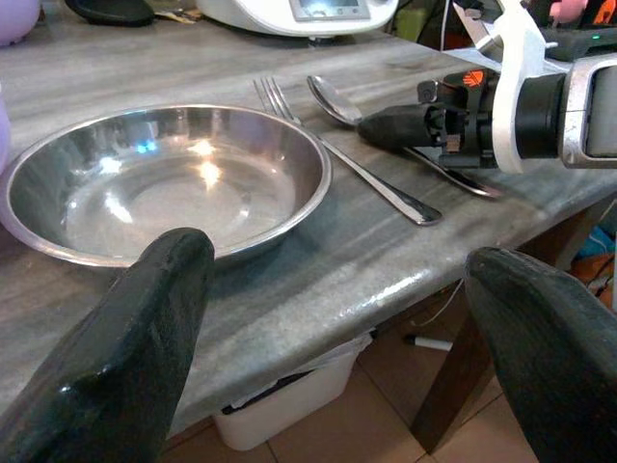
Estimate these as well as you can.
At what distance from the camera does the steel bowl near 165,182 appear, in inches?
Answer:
9.5in.
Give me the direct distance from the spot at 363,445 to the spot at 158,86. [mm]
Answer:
793mm.
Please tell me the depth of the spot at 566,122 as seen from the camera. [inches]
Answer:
7.7in.
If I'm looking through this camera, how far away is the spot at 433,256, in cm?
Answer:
21.0cm.
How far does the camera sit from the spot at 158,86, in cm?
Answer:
38.4cm.
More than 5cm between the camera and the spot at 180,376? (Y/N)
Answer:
Y.
